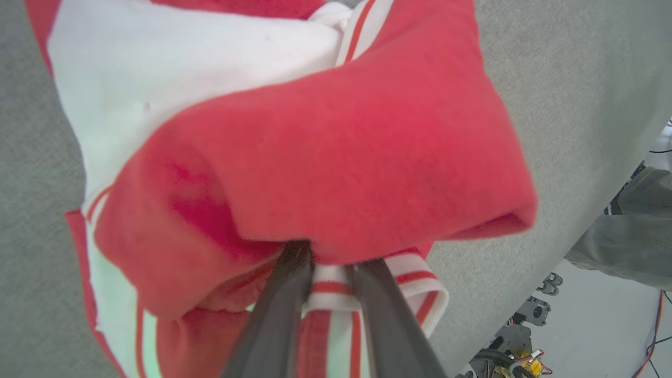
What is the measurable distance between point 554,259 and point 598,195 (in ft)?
0.225

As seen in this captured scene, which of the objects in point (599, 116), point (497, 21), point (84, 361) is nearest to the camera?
point (84, 361)

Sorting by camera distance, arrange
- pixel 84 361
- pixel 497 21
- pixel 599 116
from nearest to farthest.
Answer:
pixel 84 361, pixel 497 21, pixel 599 116

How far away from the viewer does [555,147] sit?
18.8 cm

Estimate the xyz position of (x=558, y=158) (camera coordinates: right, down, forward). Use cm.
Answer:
(16.9, -1.7, 19.0)

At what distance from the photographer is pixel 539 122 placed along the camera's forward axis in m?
0.181

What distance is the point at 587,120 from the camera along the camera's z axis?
0.651 feet

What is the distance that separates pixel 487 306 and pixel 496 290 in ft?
0.044

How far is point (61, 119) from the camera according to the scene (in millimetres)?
108

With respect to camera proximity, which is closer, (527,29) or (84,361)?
(84,361)

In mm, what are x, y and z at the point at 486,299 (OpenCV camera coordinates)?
(108, 84, 180)

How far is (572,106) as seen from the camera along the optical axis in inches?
7.55

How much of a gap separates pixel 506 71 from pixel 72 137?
0.245 m

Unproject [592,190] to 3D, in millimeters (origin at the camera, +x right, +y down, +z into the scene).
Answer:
(215, 7, 206)

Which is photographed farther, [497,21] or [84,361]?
[497,21]

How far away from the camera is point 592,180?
20.5 centimetres

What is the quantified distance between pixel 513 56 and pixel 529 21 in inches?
1.25

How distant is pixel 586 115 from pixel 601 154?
0.039 m

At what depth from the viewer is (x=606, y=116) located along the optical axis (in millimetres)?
206

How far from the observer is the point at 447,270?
165 millimetres

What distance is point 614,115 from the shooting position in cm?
21.0

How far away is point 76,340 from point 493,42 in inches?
11.10
